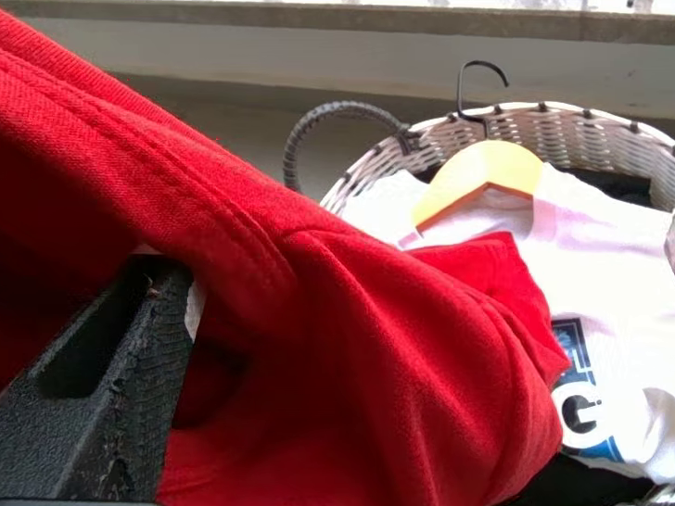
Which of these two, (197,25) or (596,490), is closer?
(596,490)

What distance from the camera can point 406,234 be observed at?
1.676 ft

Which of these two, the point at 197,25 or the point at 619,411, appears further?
the point at 197,25

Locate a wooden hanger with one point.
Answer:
(482, 172)

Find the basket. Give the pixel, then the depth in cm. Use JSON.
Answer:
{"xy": [597, 140], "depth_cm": 50.1}

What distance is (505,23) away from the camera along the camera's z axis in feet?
2.080

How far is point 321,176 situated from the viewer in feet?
3.199

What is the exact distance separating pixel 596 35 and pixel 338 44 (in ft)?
1.079

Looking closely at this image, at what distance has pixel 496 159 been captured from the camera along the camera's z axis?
502mm

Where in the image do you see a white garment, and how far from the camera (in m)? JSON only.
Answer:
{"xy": [617, 274], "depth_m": 0.430}

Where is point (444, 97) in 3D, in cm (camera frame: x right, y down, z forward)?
(15.4, -22.3, 84.5)

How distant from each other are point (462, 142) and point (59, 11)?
703 mm

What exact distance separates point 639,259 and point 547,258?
72 millimetres

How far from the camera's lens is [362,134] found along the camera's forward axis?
3.187 feet

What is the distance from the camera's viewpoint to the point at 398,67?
80.0cm

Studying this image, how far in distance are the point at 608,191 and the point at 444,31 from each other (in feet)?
0.940

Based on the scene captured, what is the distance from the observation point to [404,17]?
2.235 feet

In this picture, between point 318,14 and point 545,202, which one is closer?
point 545,202

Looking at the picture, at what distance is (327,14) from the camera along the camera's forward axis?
2.381ft

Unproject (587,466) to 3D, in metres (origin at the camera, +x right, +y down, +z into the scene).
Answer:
(0.173, 0.148, 0.403)
